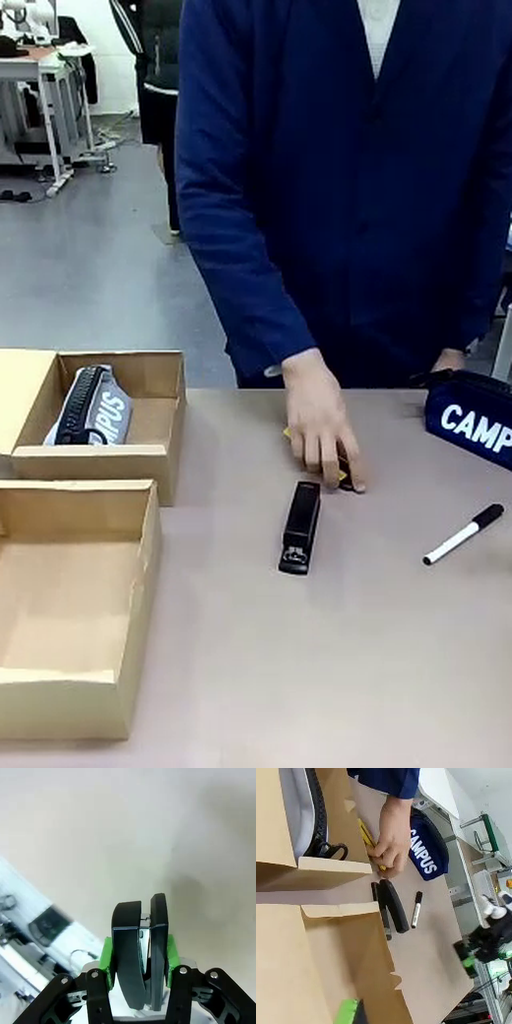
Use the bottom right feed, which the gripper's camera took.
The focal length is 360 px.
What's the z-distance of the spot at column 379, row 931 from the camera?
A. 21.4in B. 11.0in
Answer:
A. 21.4in
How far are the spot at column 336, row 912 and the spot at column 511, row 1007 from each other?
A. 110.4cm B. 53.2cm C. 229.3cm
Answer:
C. 229.3cm
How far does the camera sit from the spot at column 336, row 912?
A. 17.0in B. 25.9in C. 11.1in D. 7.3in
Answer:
A. 17.0in
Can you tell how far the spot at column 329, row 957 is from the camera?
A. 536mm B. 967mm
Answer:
A. 536mm
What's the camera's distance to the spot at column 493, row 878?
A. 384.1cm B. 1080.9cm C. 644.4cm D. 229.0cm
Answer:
D. 229.0cm
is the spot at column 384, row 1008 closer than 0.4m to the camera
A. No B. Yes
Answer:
A. No
